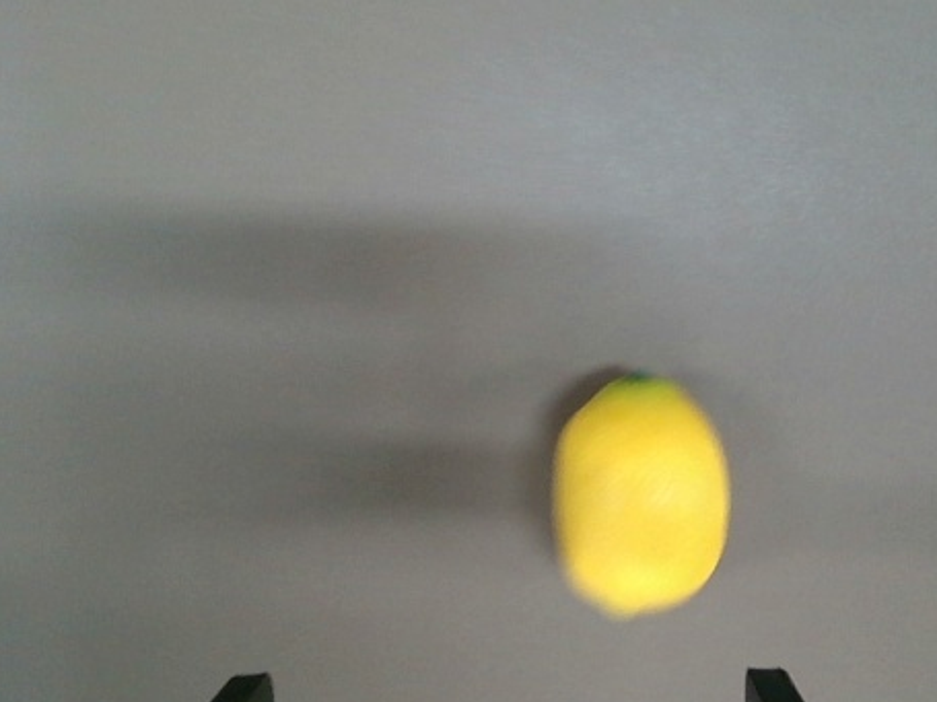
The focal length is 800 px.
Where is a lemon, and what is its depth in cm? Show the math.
Position in the image: (643, 503)
Endpoints: (641, 373), (641, 612)
Apparent size = 612 - 373 = 239 px
Real size ~ 8.4 cm
Depth = focal length * real size / apparent size = 800 * 8.4 / 239 = 28.1 cm
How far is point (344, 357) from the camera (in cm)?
30.5
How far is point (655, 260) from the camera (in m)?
0.30
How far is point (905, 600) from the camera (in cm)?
34.0
